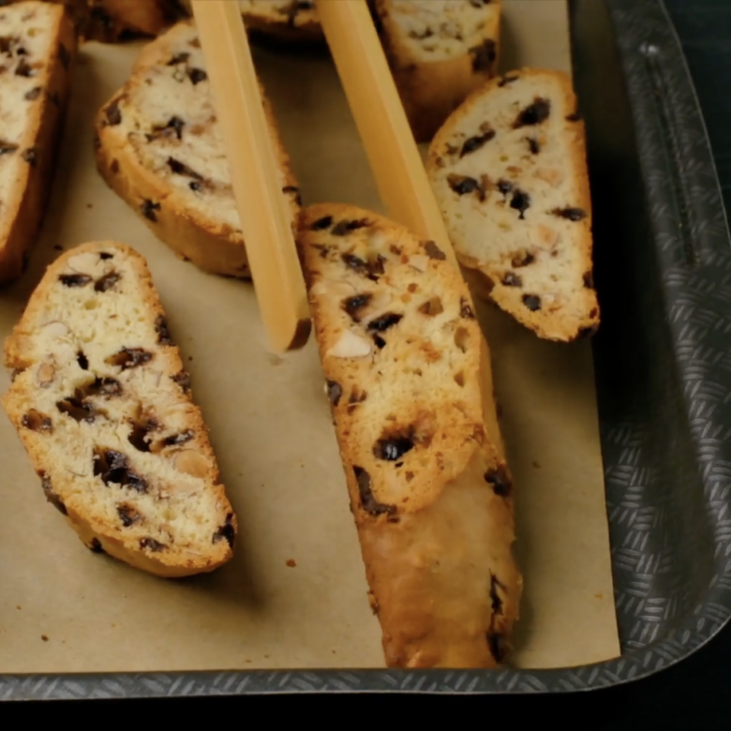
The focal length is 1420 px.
Estimate depth: the biscotti slice at (414, 438).
A) 23 inches
B) 12 inches
C) 7 inches
D) 4 inches
Answer: B
Depth reading at the chopped nut at (350, 346)?
A) 13 inches
B) 25 inches
C) 7 inches
Answer: A
How far apart are the biscotti slice at (414, 438) and the chocolate chunk at (116, 469) in real space, point to point?
A) 5 inches
B) 3 inches
C) 4 inches
D) 2 inches
Answer: B
Pick the nearer of the chocolate chunk at (116, 469) and the surface at (587, 38).
A) the chocolate chunk at (116, 469)
B) the surface at (587, 38)
Answer: A
Is the surface at (168, 150) in front of the surface at (706, 425), as seen from the camera?
A) No
B) Yes
Answer: A
Could you tell me how far apart the surface at (587, 38) and the chopped nut at (350, 346) really are?
A) 6 inches
B) 3 inches
Answer: A
